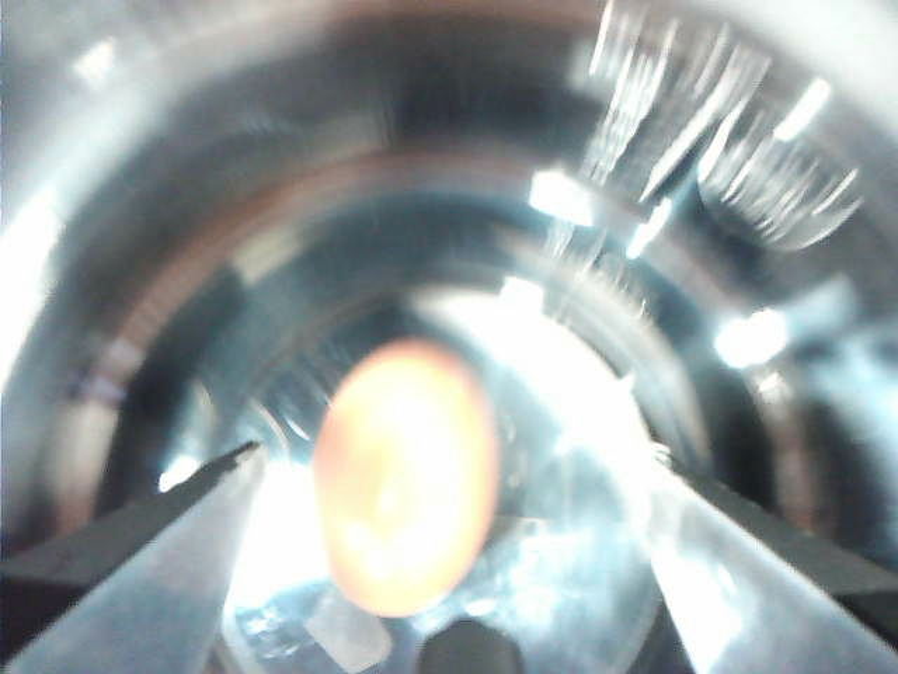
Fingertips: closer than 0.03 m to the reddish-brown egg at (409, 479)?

Yes

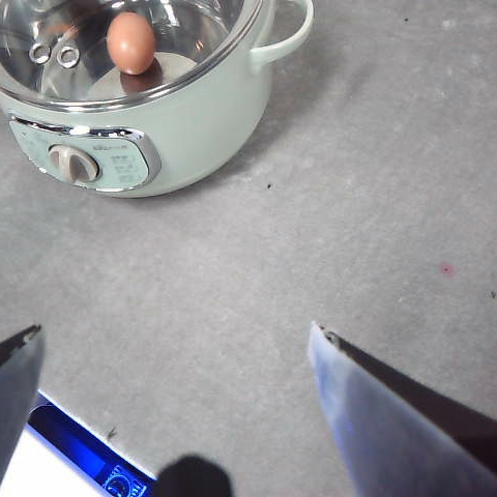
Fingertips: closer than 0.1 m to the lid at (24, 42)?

No

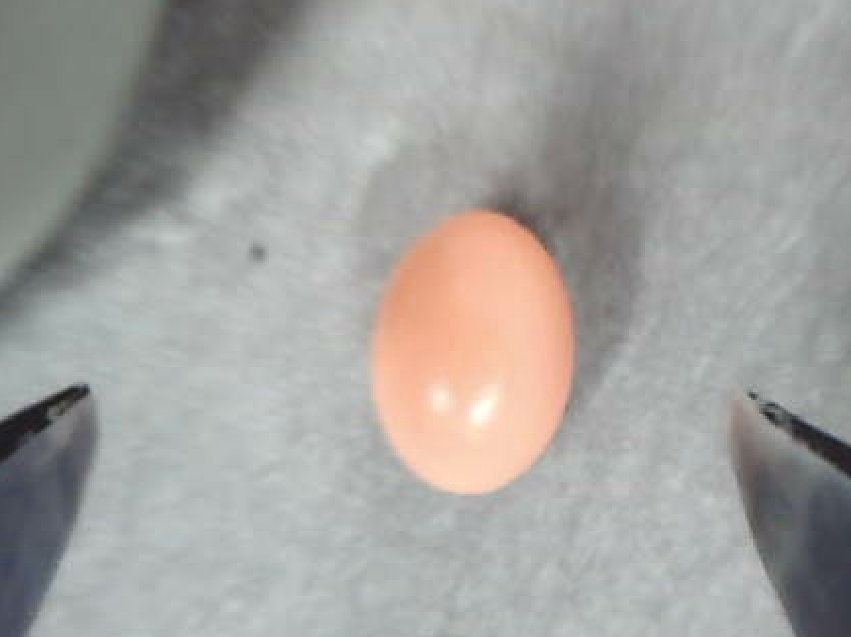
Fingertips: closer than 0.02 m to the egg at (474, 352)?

No

